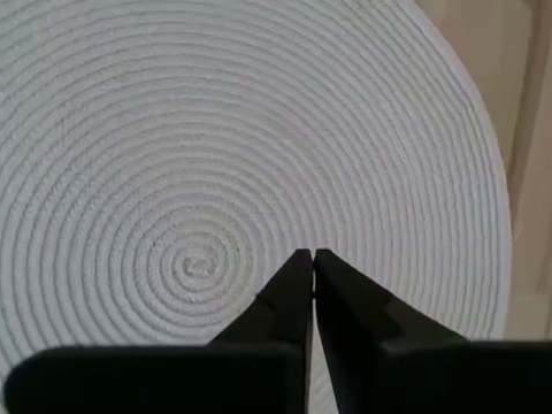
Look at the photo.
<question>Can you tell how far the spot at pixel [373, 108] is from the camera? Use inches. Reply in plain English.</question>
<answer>Relative to the camera, the spot at pixel [373, 108] sits at a depth of 7.7 inches.</answer>
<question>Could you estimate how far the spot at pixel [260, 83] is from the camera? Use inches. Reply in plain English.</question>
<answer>From the viewpoint of this photo, the spot at pixel [260, 83] is 7.2 inches away.</answer>
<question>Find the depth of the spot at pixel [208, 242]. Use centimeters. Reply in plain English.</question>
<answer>The z-distance from the camera to the spot at pixel [208, 242] is 17.8 centimeters.</answer>
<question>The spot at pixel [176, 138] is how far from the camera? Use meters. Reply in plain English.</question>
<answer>From the lens, the spot at pixel [176, 138] is about 0.174 meters away.</answer>
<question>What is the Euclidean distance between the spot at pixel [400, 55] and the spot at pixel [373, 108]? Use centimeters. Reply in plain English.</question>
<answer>The 3D distance between the spot at pixel [400, 55] and the spot at pixel [373, 108] comes to 3.3 centimeters.</answer>
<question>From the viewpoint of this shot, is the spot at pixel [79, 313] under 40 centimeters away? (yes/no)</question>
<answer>yes</answer>
